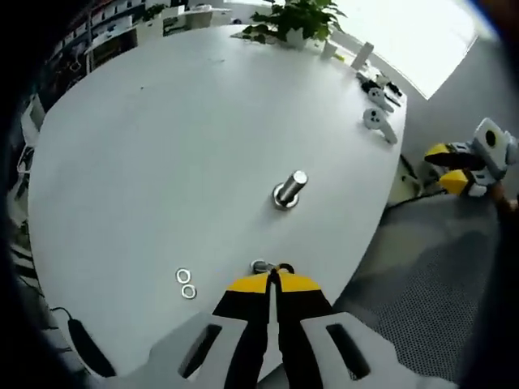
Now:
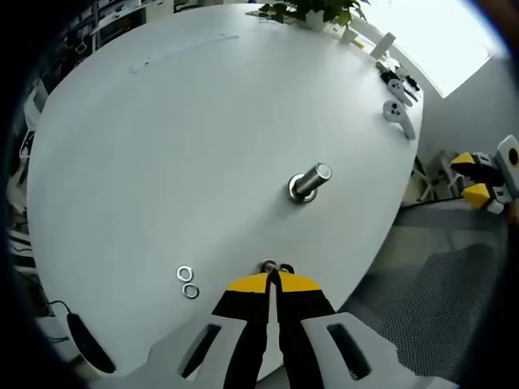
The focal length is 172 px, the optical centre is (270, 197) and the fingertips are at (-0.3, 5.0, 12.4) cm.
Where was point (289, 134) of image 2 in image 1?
[272, 148]
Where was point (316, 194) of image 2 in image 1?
[298, 199]
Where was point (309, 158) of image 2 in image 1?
[292, 169]
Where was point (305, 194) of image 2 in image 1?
[288, 200]
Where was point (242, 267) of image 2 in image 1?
[236, 268]
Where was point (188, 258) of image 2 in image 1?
[186, 261]
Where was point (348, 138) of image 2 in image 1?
[329, 148]
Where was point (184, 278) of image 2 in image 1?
[182, 280]
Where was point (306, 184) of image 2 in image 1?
[288, 191]
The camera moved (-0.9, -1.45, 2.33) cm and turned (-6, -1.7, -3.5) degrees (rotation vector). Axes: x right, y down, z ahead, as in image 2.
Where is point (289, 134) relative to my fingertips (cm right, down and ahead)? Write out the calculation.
Same point in image 1: (272, 148)
Lens distortion: small
Without the rotation = (272, 148) rotated by (6, 1.7, 3.5) degrees = (281, 128)
Disparity in x = 281 − 289 = -8 px, too small to triangulate
Depth by eye ≈ 23.9 cm
Right of the camera ≈ 2.7 cm
Down from the camera ≈ -9.3 cm
Offset = (right, down, depth) − fingertips = (2.7, -9.3, 23.9) − (-0.3, 5.0, 12.4) = (3.0, -14.3, 11.5) cm
Would closing now pinch that exact spot? no
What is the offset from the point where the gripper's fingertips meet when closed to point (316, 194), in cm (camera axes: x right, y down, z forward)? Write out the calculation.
Same point in image 1: (298, 199)
Lens distortion: small
Without the rotation = (298, 199) rotated by (6, 1.7, 3.5) degrees = (304, 183)
Disparity in x = 304 − 316 = -12 px
Pixels from centre = 304 − 270 = 34 px
Depth = (focal length × move right − pixels from centre × move ahead) ÷ disparity = (172 × (-0.9) − 34 × 2.33) ÷ (-12) = (-154.8 − 79.22) ÷ (-12) = -234.02 ÷ (-12) = 19.5 cm
Right of the camera ≈ 5.4 cm
Down from the camera ≈ -0.4 cm
Offset = (right, down, depth) − fingertips = (5.4, -0.4, 19.5) − (-0.3, 5.0, 12.4) = (5.7, -5.4, 7.1) cm
Would closing now pinch that exact spot? no
